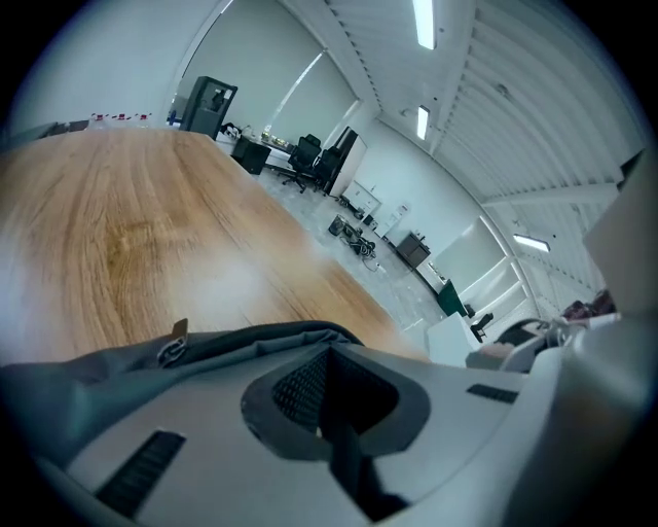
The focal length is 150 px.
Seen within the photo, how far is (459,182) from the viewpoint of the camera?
315.4cm

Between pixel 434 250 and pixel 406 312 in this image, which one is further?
pixel 434 250

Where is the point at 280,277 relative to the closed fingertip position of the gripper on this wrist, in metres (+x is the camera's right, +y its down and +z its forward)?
(-0.064, -0.040, 0.069)

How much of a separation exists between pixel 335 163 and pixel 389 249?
8.708ft

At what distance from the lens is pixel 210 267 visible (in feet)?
0.423

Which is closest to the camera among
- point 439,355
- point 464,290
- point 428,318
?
point 439,355

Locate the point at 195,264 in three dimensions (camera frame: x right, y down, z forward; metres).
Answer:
(-0.123, -0.002, 0.120)

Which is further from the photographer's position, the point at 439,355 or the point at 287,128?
the point at 287,128

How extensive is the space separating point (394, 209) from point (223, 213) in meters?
4.605

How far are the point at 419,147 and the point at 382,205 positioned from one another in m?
2.021

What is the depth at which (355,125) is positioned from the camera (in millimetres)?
3351

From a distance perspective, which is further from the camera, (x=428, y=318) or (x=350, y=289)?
(x=428, y=318)

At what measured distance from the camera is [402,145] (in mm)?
3495

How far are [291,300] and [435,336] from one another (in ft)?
9.021

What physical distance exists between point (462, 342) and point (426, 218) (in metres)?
3.317

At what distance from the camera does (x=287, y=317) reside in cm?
15.0

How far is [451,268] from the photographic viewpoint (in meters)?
3.698

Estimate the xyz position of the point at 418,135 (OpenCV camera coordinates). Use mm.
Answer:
(2030, -2904, 2533)

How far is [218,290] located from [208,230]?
0.268ft

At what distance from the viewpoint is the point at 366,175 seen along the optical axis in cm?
411.6

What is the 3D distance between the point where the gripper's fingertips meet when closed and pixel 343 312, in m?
0.099

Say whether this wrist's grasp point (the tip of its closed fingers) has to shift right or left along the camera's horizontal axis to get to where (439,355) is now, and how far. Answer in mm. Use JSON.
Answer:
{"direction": "right", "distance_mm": 1540}

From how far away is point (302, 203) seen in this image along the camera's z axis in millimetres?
2665

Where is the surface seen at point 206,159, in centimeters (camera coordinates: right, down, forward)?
(-26.1, -23.0, 24.3)

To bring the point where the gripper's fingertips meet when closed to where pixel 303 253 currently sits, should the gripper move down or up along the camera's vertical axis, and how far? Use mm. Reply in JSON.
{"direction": "up", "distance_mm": 72}

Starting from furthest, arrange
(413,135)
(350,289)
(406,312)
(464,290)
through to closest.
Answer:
(464,290), (413,135), (406,312), (350,289)

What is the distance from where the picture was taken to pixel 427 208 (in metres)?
3.668
